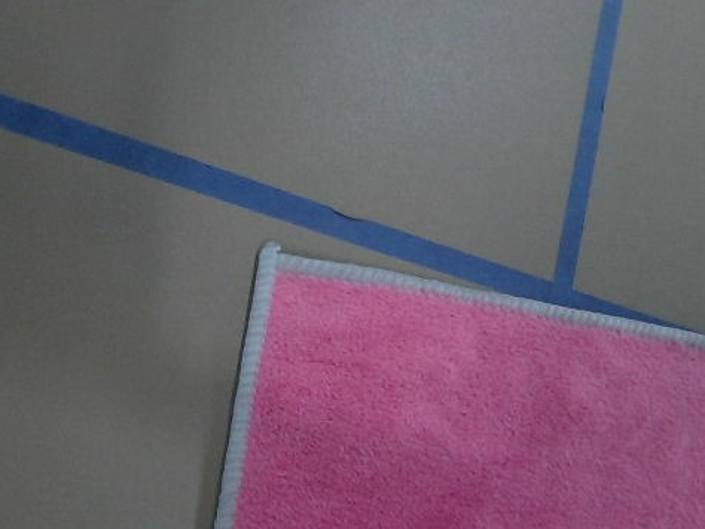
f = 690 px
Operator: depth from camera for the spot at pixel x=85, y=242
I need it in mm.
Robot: around 213 millimetres
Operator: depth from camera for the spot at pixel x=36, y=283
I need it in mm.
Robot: around 207 millimetres
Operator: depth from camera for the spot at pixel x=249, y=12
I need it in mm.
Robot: around 237 millimetres
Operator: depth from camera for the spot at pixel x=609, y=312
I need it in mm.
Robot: around 292 millimetres
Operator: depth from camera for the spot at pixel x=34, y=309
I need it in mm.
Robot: around 206 millimetres
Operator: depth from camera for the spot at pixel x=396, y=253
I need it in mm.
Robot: around 255 millimetres
